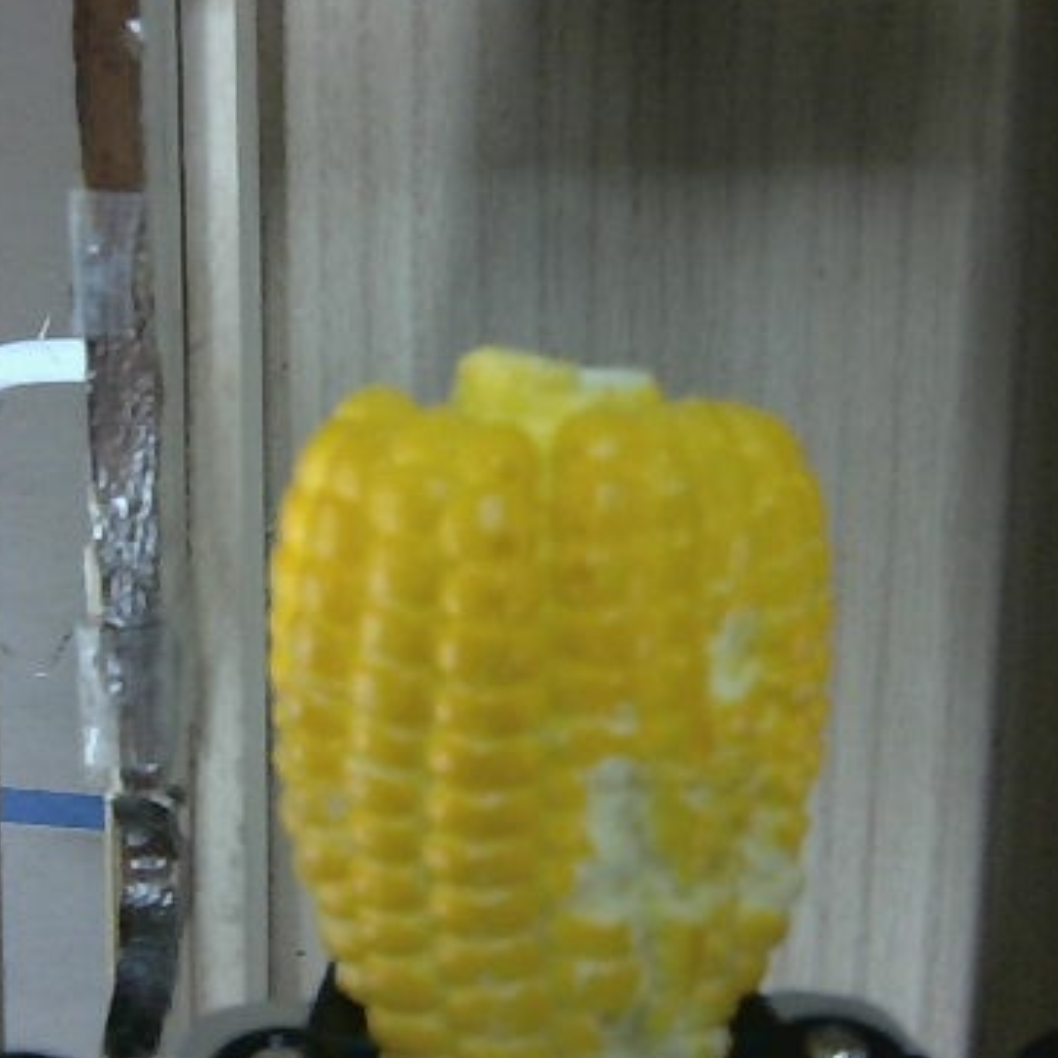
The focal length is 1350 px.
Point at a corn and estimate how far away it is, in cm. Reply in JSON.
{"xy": [552, 581], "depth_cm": 10.6}
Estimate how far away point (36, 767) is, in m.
0.383
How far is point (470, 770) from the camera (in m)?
0.107
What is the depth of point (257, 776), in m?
0.230
